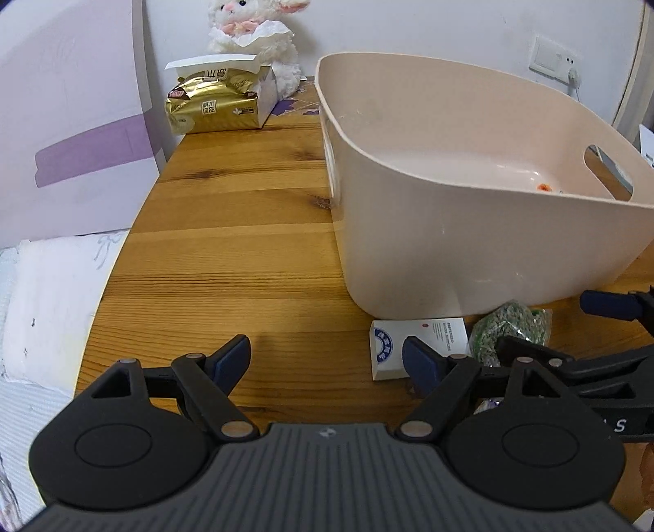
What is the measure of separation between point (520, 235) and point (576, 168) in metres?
0.259

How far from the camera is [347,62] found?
0.213m

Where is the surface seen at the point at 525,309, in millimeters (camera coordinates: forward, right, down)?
(154, 118, 26)

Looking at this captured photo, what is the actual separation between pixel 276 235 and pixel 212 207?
0.246ft

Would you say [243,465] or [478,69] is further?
[478,69]

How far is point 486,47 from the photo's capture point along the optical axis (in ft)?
1.449

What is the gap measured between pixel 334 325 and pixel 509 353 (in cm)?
10.7

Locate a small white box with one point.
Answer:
(425, 340)

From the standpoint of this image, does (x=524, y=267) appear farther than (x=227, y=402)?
Yes

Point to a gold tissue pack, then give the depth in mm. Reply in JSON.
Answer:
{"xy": [217, 102], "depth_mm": 328}

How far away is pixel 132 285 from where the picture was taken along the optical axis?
0.208 meters

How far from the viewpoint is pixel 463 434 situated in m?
0.054

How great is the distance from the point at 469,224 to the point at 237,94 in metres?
0.343

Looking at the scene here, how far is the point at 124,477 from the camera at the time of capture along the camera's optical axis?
0.037 metres

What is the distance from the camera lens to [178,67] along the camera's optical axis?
0.295m

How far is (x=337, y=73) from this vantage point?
216 mm

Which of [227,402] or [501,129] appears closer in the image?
[227,402]

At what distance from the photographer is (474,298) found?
156 mm

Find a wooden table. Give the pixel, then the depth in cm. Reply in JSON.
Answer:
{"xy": [228, 262], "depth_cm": 22.3}

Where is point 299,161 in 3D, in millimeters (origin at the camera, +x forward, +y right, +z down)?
(305, -30, -109)
